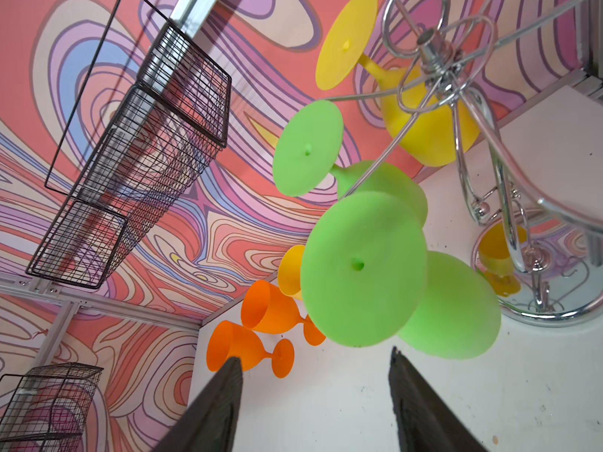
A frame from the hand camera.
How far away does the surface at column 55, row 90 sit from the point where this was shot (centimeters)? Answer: 40.0 centimeters
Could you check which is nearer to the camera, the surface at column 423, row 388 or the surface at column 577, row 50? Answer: the surface at column 423, row 388
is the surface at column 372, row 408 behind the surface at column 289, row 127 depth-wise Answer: yes
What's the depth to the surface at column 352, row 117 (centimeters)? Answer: 45.1 centimeters
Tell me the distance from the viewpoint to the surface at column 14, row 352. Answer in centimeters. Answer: 64.1 centimeters
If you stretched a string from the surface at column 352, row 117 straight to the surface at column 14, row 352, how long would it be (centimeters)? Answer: 93.9 centimeters
